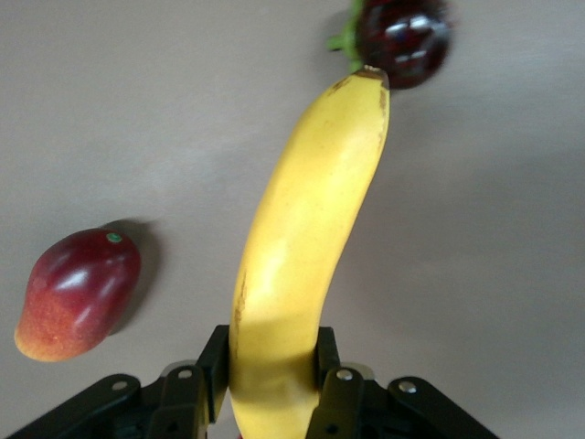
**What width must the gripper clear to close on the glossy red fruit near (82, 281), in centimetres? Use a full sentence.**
To fit around the glossy red fruit near (82, 281), the fingers should spread 6.3cm.

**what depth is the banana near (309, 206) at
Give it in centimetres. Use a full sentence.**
Seen from the camera, the banana near (309, 206) lies at a depth of 12.6cm.

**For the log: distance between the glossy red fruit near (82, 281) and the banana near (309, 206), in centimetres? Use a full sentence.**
As the crow flies, the glossy red fruit near (82, 281) to the banana near (309, 206) is 18.5cm.

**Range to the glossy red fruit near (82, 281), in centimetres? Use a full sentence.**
The distance between the lens and the glossy red fruit near (82, 281) is 23.1cm.

